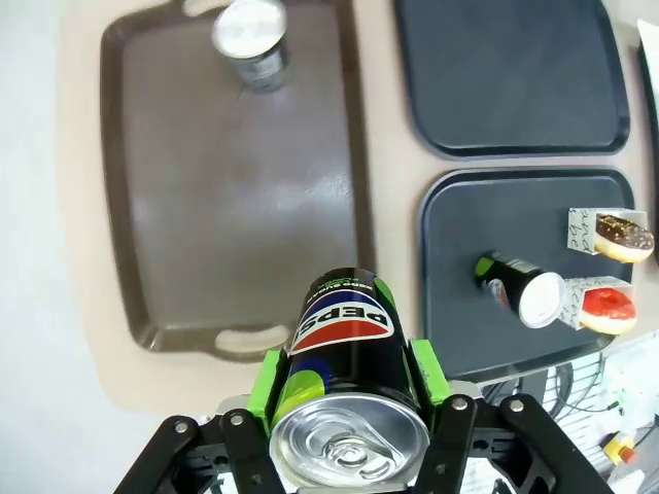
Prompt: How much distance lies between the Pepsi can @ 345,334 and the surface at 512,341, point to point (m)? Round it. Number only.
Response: 0.40

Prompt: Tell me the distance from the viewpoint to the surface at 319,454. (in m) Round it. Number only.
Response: 0.10

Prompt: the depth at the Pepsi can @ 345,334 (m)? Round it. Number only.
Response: 0.13

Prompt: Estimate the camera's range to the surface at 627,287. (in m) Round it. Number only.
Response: 0.39

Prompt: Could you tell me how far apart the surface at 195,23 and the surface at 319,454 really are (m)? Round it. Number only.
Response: 0.42

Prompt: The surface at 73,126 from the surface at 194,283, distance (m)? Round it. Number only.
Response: 0.25

